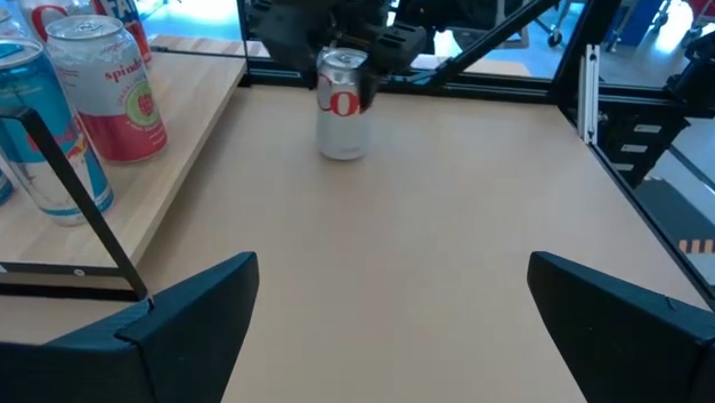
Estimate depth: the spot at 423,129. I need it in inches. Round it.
22
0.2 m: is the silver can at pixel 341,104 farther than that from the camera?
yes
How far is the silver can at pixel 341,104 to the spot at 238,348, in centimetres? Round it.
35
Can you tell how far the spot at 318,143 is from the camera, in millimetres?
478
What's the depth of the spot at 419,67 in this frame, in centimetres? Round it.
65
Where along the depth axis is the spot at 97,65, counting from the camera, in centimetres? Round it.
30
